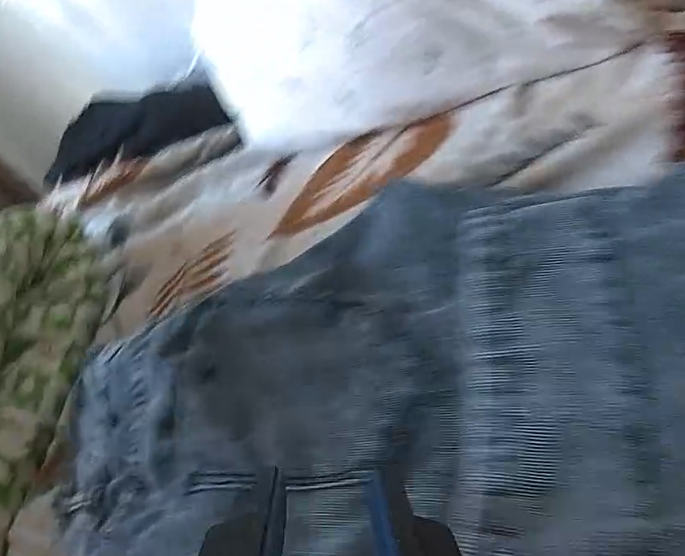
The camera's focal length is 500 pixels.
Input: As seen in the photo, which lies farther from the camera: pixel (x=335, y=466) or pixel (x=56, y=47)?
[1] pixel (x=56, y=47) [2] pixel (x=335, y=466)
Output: [1]
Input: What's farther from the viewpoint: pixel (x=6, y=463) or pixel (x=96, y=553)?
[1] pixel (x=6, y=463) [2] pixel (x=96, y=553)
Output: [1]
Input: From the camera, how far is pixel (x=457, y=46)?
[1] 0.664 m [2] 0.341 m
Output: [2]
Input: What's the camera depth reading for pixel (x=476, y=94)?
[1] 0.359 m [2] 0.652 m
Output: [1]
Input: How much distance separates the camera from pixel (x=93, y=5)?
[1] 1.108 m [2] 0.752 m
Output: [2]
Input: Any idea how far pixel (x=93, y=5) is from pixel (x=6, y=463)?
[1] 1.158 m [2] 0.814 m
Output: [2]
